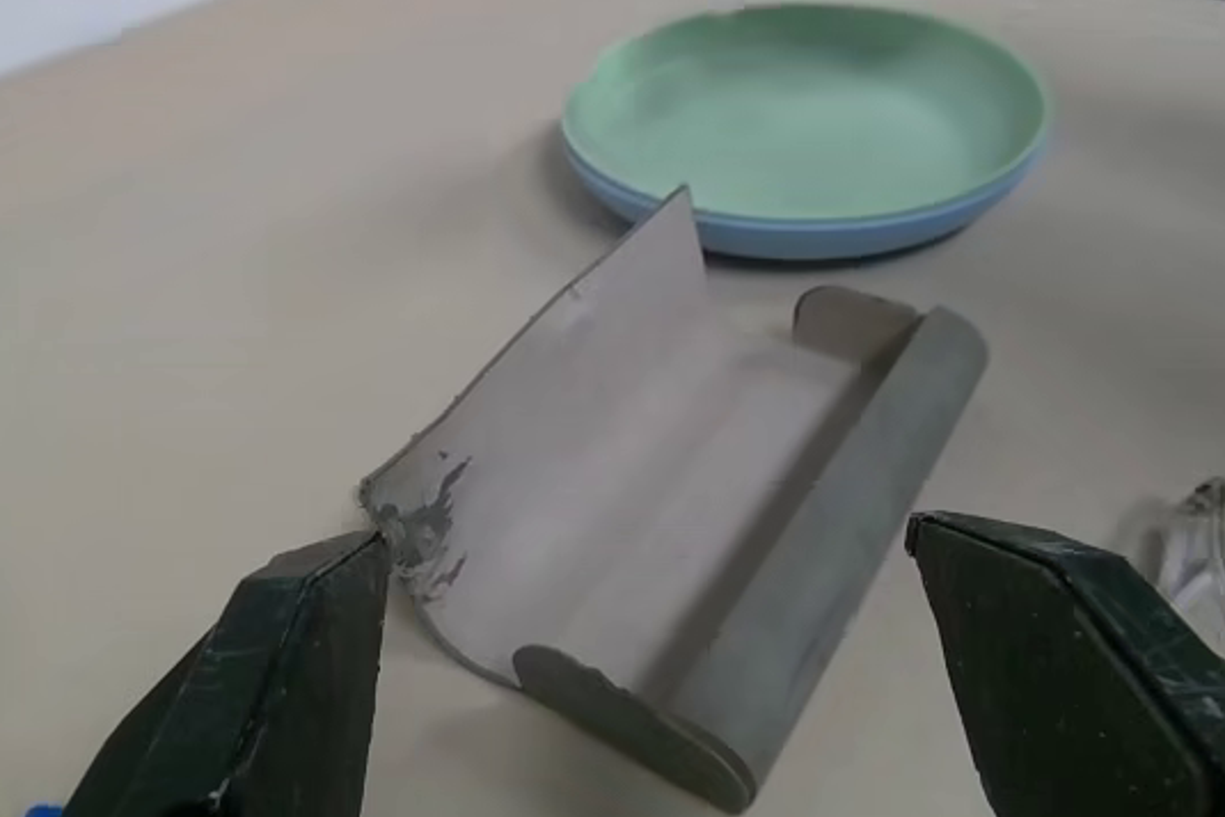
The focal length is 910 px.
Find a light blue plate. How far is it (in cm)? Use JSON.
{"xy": [827, 129], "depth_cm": 35.8}
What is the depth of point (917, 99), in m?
0.372
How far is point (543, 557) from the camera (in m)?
0.211
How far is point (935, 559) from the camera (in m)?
0.100
